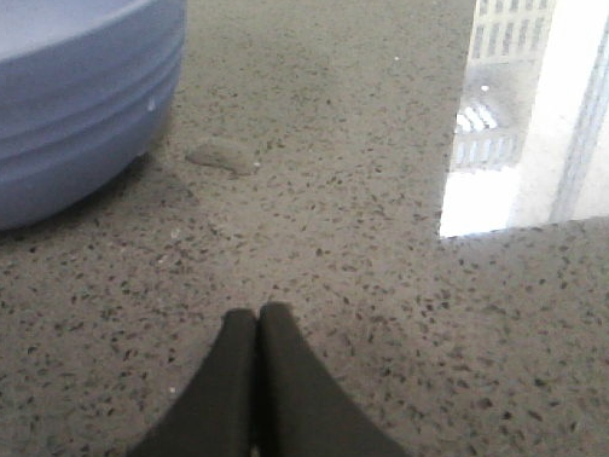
**Question:** How much distance separates the camera from the bowl at 16,69? Tell me briefly.
**Answer:** 0.136 m, roughly.

**Question:** Looking at the gripper, is the bowl at 16,69 off to its left or its right? Tell me briefly.
**Answer:** The bowl at 16,69? left.

**Question:** From the gripper's perspective, how far above or below its aim is the bowl at 16,69? Answer in a sentence.
**Answer:** Go 0.049 m up.

